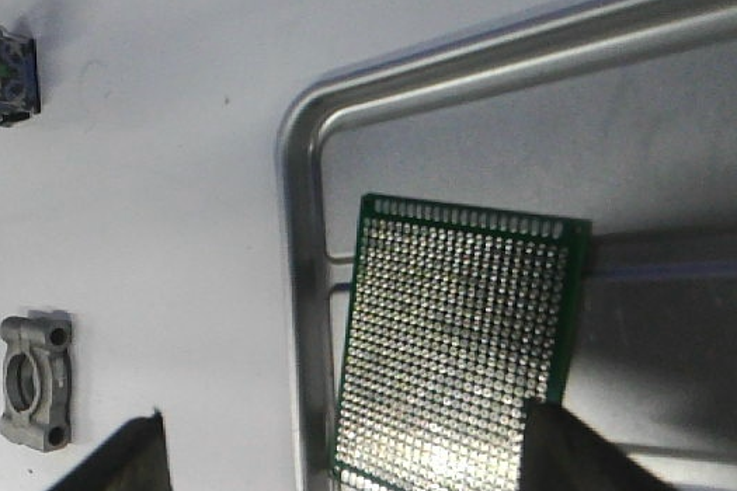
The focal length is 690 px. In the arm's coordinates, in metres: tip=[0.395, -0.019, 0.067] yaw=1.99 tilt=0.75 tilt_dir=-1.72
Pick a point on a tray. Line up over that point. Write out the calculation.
Tray: at (625, 112)
Going straight down, the gripper lands at: (498, 410)
Offset right in the picture ≈ 0.029 m
Offset up in the picture ≈ 0.064 m
Picture right, in the arm's axes = (cos(yaw), sin(yaw)) = (cos(1.99), sin(1.99)) = (-0.407, 0.913)
Picture up, in the arm's axes = (-sin(yaw), cos(yaw)) = (-0.913, -0.407)
Move = offset right · picture right + offset up · picture up = 0.029 · (-0.407, 0.913) + 0.064 · (-0.913, -0.407) = (-0.070, 0.000) m
Goal = tip + move = (0.395, -0.019) + (-0.070, 0.000) = (0.325, -0.019) m
Length of the move = √((-0.070)² + 0.000²) = 0.070 m
Lined up before the move (within 0.02 m)? 0.070 ≥ 0.02, so no
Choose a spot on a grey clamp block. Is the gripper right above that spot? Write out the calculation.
Grey clamp block: at (35, 362)
Going straight down, the gripper lands at: (498, 410)
Offset right in the picture ≈ -0.199 m
Offset up in the picture ≈ 0.001 m
Picture right, in the arm's axes = (cos(yaw), sin(yaw)) = (cos(1.99), sin(1.99)) = (-0.407, 0.913)
Picture up, in the arm's axes = (-sin(yaw), cos(yaw)) = (-0.913, -0.407)
Move = offset right · picture right + offset up · picture up = -0.199 · (-0.407, 0.913) + 0.001 · (-0.913, -0.407) = (0.080, -0.182) m
Goal = tip + move = (0.395, -0.019) + (0.080, -0.182) = (0.475, -0.201) m
Length of the move = √(0.080² + (-0.182)²) = 0.199 m
Lined up (within 0.02 m)? 0.199 ≥ 0.02, so no
